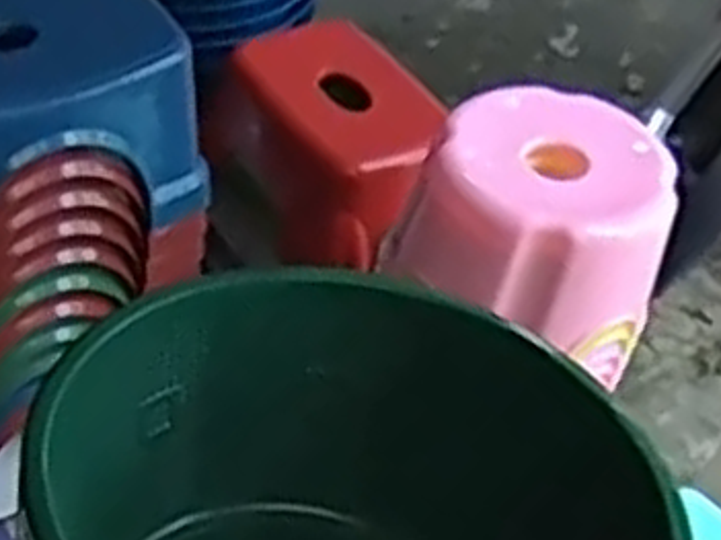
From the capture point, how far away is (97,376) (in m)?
0.61

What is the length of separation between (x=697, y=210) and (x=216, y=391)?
138.1cm

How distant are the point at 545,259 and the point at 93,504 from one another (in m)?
0.48

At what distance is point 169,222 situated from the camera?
1093 millimetres

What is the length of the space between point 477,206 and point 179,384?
0.46 metres

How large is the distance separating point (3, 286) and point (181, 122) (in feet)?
0.61

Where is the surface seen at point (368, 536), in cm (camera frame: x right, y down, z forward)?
(0.3, 12.6, 65.5)

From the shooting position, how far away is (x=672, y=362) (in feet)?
6.99

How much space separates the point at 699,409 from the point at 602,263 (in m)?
1.11

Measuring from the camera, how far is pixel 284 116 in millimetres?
1293

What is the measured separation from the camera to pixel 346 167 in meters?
1.27

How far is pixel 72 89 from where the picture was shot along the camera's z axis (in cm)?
99.5

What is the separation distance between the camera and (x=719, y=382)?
6.994ft

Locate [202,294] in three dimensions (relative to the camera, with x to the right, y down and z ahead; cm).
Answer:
(-7.1, 1.1, 62.1)

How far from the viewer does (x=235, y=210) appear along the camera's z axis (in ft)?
4.72

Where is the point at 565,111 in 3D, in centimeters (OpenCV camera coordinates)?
(14.7, -11.6, 109.4)

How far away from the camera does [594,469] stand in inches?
23.98
